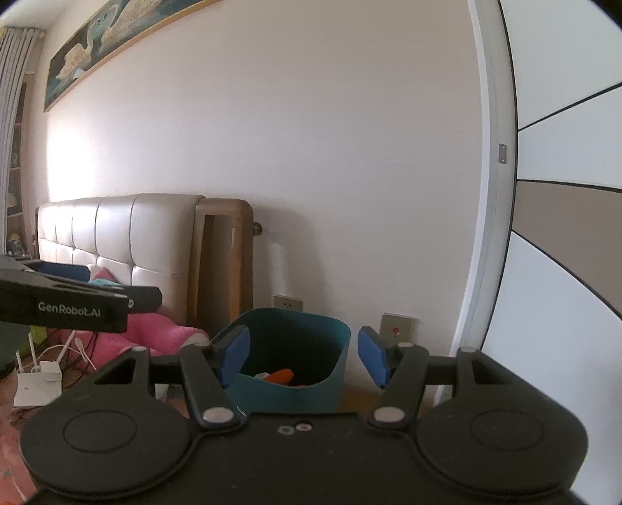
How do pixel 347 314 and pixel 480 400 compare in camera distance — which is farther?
pixel 347 314

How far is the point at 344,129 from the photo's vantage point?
0.563m

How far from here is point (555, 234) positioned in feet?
0.890

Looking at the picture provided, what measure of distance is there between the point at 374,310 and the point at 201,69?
0.801 metres

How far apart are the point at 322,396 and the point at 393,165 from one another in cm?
45.7

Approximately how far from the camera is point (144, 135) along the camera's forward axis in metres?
0.762

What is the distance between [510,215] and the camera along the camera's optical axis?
0.436 metres

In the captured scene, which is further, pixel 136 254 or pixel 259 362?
pixel 136 254

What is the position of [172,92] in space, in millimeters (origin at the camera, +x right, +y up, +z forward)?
(-418, 526, 679)

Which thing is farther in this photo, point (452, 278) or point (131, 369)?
point (452, 278)

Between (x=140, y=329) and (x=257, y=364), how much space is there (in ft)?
1.093

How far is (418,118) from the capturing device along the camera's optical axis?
0.499 m

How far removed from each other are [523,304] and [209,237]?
2.296ft

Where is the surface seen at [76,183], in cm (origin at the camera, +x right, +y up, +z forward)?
(-111.9, 40.1, 99.2)

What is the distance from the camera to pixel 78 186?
99.0 cm

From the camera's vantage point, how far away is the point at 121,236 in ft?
2.536

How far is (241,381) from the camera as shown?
0.404 m

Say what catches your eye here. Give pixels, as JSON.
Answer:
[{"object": "white adapter", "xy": [51, 371]}]
